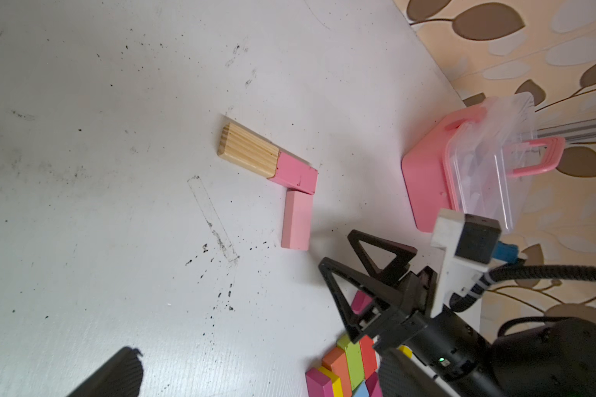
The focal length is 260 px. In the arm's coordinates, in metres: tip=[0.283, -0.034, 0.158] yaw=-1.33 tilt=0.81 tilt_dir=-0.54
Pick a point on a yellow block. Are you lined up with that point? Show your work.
Yellow block: pixel (326, 372)
Where the gripper would land if lowered vertically: (156, 292)
Offset right in the picture ≈ 0.194 m
Offset up in the picture ≈ -0.110 m
Picture right, in the arm's axes = (cos(yaw), sin(yaw)) = (cos(-1.33), sin(-1.33)) = (0.238, -0.971)
Picture up, in the arm's axes = (-sin(yaw), cos(yaw)) = (0.971, 0.238)
Move = offset right · picture right + offset up · picture up = 0.194 · (0.238, -0.971) + (-0.110) · (0.971, 0.238) = (-0.061, -0.215) m
New position = tip + move = (0.283, -0.034) + (-0.061, -0.215) = (0.222, -0.249) m
Length of the move = √((-0.061)² + (-0.215)²) = 0.223 m
Lined up (within 0.02 m)? 0.223 ≥ 0.02, so no
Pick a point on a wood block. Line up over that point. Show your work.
Wood block: pixel (244, 149)
Where the gripper would land if lowered vertically: (156, 292)
Offset right in the picture ≈ 0.071 m
Offset up in the picture ≈ 0.120 m
Picture right, in the arm's axes = (cos(yaw), sin(yaw)) = (cos(-1.33), sin(-1.33)) = (0.238, -0.971)
Picture up, in the arm's axes = (-sin(yaw), cos(yaw)) = (0.971, 0.238)
Move = offset right · picture right + offset up · picture up = 0.071 · (0.238, -0.971) + 0.120 · (0.971, 0.238) = (0.133, -0.040) m
New position = tip + move = (0.283, -0.034) + (0.133, -0.040) = (0.416, -0.074) m
Length of the move = √(0.133² + (-0.040)²) = 0.139 m
Lined up before moving (within 0.02 m)? 0.139 ≥ 0.02, so no
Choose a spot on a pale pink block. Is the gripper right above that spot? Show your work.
Pale pink block: pixel (298, 205)
Where the gripper would land if lowered vertically: (156, 292)
Offset right in the picture ≈ 0.141 m
Offset up in the picture ≈ 0.075 m
Picture right, in the arm's axes = (cos(yaw), sin(yaw)) = (cos(-1.33), sin(-1.33)) = (0.238, -0.971)
Picture up, in the arm's axes = (-sin(yaw), cos(yaw)) = (0.971, 0.238)
Move = offset right · picture right + offset up · picture up = 0.141 · (0.238, -0.971) + 0.075 · (0.971, 0.238) = (0.106, -0.119) m
New position = tip + move = (0.283, -0.034) + (0.106, -0.119) = (0.389, -0.153) m
Length of the move = √(0.106² + (-0.119)²) = 0.159 m
Lined up (within 0.02 m)? 0.159 ≥ 0.02, so no
